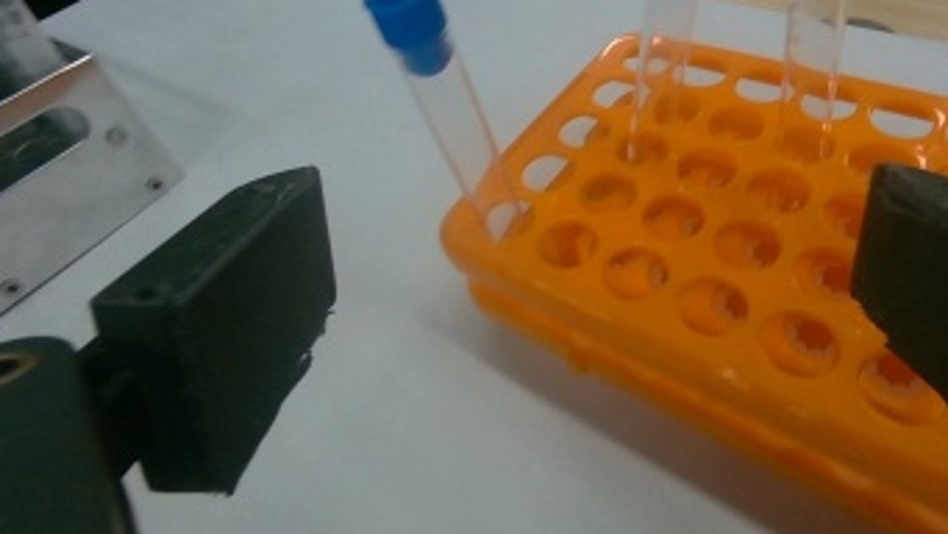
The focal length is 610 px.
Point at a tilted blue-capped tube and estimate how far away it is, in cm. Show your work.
Location: (440, 98)
Endpoints: (423, 119), (475, 93)
Size in the image = √((475 − 423)² + (119 − 93)²) = 58 px
True size ≈ 1.5 cm
Distance from the camera = focal length × true size ÷ size in the image = 610 × 1.5 ÷ 58 = 15.8 cm
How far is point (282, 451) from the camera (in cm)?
19.9
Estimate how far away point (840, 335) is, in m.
0.143
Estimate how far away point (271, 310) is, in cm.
7.8
